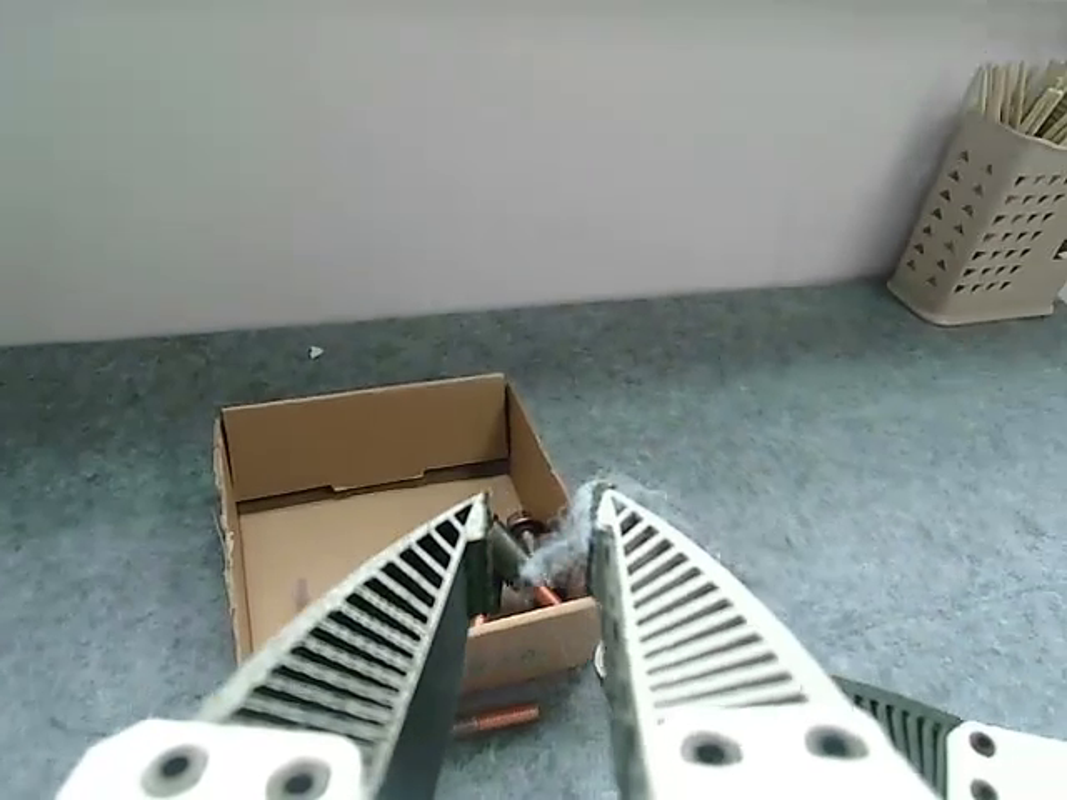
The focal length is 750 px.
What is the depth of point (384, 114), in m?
0.447
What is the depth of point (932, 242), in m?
0.614
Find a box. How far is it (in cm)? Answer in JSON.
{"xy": [359, 430], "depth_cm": 39.7}
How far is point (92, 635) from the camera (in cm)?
33.3
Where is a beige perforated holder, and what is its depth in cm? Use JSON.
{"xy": [999, 215], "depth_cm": 56.4}
